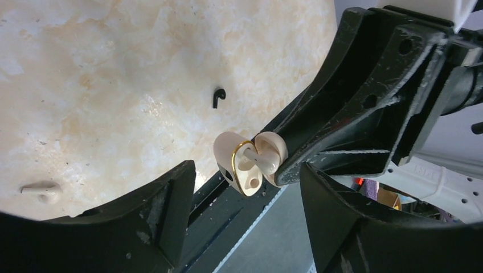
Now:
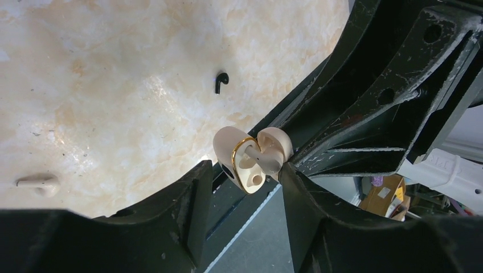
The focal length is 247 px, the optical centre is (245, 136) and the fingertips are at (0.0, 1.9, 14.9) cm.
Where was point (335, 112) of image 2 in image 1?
[325, 120]
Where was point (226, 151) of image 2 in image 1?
[225, 154]
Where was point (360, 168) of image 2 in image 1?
[350, 170]
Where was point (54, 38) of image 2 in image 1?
[66, 54]
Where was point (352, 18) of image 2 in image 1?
[339, 35]
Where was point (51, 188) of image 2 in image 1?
[53, 196]
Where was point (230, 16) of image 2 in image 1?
[227, 37]
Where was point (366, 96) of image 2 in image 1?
[352, 102]
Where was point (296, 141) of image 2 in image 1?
[289, 147]
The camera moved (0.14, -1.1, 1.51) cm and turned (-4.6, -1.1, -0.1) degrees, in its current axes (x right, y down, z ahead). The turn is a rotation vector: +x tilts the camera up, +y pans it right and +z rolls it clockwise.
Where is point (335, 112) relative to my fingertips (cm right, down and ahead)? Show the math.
In image 1: (325, 120)
Lens distortion: small
Without the rotation = (325, 120) rotated by (4.6, 1.1, 0.1) degrees = (331, 100)
Shift in y = 100 - 112 = -12 px
Pixels from centre = 100 - 136 = -36 px
Depth = (focal length * move down - pixels from centre * move ahead) / shift = (247 * (-1.1) - (-36) * 1.51) / (-12) = (-271.7 - (-54.36)) / (-12) = -217.34 / (-12) = 18.1 cm
Right of the camera = (x - centre x) * depth / focal length = (335 - 245) * 18.1 / 247 = 6.6 cm
Down from the camera = (y - centre y) * depth / focal length = (112 - 136) * 18.1 / 247 = -1.8 cm
From the fingertips = (right, down, depth) - fingertips = (6.6, -1.8, 18.1) - (0.0, 1.9, 14.9) = (6.6, -3.7, 3.2) cm
Between the fingers? no
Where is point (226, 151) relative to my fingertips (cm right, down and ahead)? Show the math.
In image 1: (225, 154)
Lens distortion: small
Without the rotation = (225, 154) rotated by (4.6, 1.1, 0.1) degrees = (230, 134)
Shift in y = 134 - 151 = -17 px
Pixels from centre = 134 - 136 = -2 px
Depth = (focal length * move down - pixels from centre * move ahead) / shift = (247 * (-1.1) - (-2) * 1.51) / (-17) = (-271.7 - (-3.02)) / (-17) = -268.68 / (-17) = 15.8 cm
Right of the camera = (x - centre x) * depth / focal length = (226 - 245) * 15.8 / 247 = -1.2 cm
Down from the camera = (y - centre y) * depth / focal length = (151 - 136) * 15.8 / 247 = 1.0 cm
From the fingertips = (right, down, depth) - fingertips = (-1.2, 1.0, 15.8) - (0.0, 1.9, 14.9) = (-1.2, -0.9, 0.9) cm
Between the fingers? maybe
